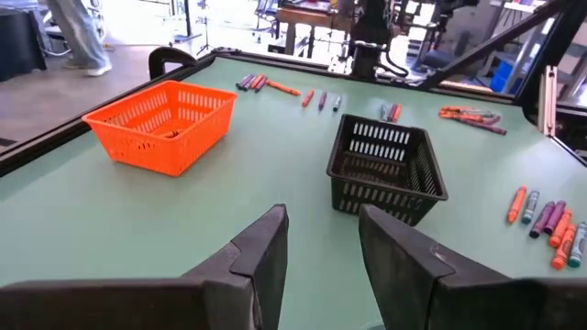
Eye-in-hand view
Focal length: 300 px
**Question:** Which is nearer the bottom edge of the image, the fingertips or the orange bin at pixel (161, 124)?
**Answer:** The fingertips.

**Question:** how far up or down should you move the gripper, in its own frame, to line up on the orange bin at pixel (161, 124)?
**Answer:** 1.5 inches down.

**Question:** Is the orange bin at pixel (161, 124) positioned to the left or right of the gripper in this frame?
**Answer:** Left.

